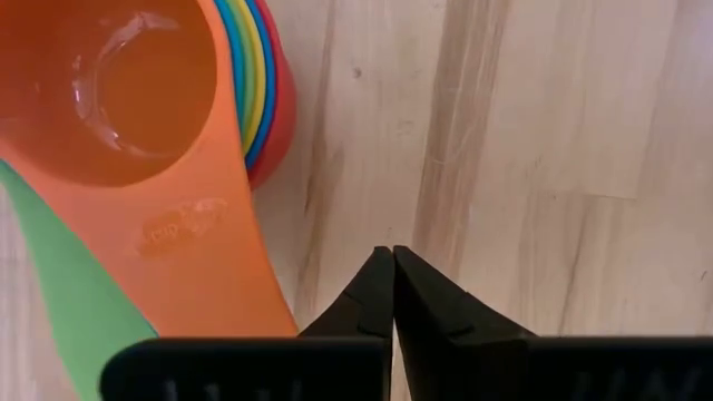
I want to add a text label beside the orange handle at 212,255 on its side away from the gripper. Should it go to the right or left of the orange handle at 212,255?
Answer: Left
Would at least one of these be false in the camera view: 'the orange handle at 212,255 is right of the gripper', 'the gripper is left of the orange handle at 212,255'?
Answer: Yes
